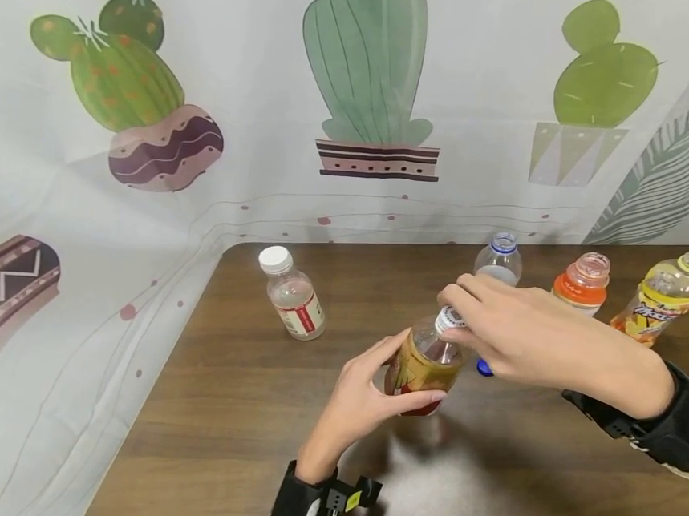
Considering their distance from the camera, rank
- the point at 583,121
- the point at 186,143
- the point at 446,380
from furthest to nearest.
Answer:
the point at 186,143 > the point at 583,121 > the point at 446,380

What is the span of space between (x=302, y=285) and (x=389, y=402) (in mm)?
251

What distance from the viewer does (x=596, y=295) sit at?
1.477 feet

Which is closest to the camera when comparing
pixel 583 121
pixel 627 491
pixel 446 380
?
pixel 446 380

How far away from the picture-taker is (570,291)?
1.520 feet

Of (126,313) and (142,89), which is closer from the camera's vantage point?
(142,89)

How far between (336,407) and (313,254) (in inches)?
17.46

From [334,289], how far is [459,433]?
339mm

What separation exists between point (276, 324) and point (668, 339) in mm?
637

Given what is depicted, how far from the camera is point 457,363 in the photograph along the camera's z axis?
0.346 meters

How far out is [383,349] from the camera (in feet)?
1.306

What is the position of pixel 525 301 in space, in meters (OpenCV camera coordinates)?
(0.133, 0.036, 0.267)

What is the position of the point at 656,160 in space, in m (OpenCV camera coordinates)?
(0.468, -0.165, 0.514)

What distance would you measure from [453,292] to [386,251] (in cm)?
45.1

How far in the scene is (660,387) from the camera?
0.216 meters

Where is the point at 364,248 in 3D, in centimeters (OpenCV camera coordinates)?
(4.1, -2.0, 77.2)

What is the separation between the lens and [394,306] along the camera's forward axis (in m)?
0.671

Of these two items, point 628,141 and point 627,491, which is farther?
point 628,141

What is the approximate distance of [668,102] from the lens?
436 millimetres

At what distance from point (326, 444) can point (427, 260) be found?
44.6 centimetres

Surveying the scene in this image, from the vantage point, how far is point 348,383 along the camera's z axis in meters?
0.385

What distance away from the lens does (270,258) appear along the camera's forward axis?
0.522 metres
